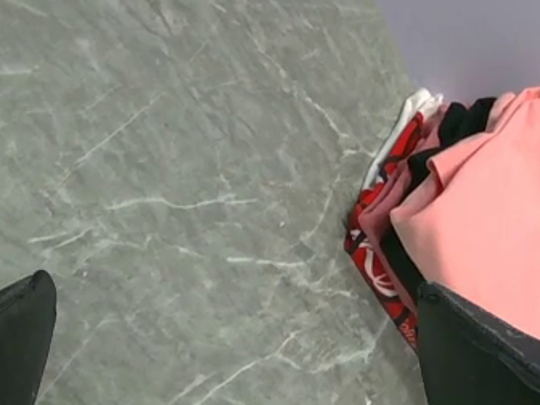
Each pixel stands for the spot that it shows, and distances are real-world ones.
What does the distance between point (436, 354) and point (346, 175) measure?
44.7cm

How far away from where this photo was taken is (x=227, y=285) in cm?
45.3

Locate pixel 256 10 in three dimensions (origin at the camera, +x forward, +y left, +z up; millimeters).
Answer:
(526, 12, 159)

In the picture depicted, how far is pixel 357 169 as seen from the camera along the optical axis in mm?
588

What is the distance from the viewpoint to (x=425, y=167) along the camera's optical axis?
54.3 centimetres

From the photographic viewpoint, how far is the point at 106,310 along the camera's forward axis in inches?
15.04

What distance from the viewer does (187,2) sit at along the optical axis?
0.47 m

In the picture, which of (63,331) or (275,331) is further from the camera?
(275,331)

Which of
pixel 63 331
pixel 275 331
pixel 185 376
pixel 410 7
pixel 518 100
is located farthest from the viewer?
pixel 410 7

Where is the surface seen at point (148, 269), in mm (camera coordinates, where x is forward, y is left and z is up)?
(409, 79, -44)

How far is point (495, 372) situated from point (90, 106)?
34.6 cm

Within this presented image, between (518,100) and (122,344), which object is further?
(518,100)

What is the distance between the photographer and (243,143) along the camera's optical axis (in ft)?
1.61

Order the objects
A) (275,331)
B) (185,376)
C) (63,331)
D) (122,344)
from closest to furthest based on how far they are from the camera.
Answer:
(63,331)
(122,344)
(185,376)
(275,331)

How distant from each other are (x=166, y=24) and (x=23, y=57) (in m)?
0.12

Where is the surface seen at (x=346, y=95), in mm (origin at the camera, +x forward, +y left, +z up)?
(595, -71, 100)

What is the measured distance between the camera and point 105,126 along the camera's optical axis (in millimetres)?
404

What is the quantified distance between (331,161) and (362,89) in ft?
0.31

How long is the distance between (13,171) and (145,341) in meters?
0.13

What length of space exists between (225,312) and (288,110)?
0.604 feet

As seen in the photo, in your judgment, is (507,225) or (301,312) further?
(507,225)

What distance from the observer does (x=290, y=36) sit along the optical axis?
1.809ft

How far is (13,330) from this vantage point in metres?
0.12
